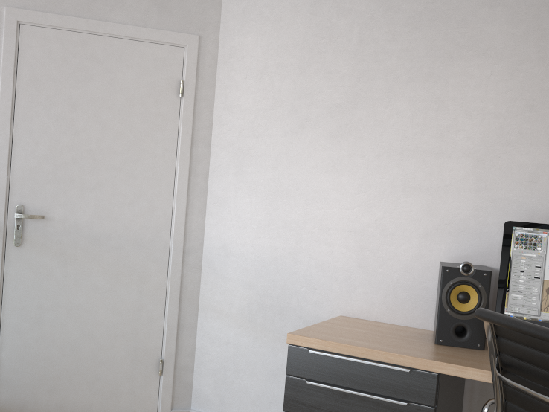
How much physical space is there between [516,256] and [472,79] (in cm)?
82

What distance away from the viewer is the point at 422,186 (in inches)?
121

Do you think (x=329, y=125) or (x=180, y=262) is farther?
(x=180, y=262)

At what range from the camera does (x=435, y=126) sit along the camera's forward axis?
305 cm

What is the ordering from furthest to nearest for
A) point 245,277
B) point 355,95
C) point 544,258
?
1. point 245,277
2. point 355,95
3. point 544,258

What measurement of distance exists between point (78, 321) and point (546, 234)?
230cm

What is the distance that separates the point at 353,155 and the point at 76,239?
1487 mm

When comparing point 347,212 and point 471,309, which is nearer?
point 471,309

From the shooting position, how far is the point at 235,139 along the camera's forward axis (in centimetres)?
353

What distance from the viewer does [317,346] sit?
2644 millimetres

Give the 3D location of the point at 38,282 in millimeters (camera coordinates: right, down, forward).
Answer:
(-1209, 390, 3353)

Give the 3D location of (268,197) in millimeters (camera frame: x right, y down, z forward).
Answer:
(-29, -44, 3434)

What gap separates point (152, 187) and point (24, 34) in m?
0.98

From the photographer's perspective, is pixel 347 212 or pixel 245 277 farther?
pixel 245 277

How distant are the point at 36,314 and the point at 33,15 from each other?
151 centimetres

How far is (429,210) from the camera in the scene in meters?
3.05

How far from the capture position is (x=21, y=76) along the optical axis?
10.8ft

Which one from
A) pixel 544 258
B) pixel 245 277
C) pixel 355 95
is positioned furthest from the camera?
pixel 245 277

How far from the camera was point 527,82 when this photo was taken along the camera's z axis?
287cm

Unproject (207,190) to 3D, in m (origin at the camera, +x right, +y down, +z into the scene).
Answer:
(-0.36, -0.09, 3.61)

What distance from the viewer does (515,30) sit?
114 inches

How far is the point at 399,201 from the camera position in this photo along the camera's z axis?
10.2 feet

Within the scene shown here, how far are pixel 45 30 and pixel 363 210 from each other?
1823mm
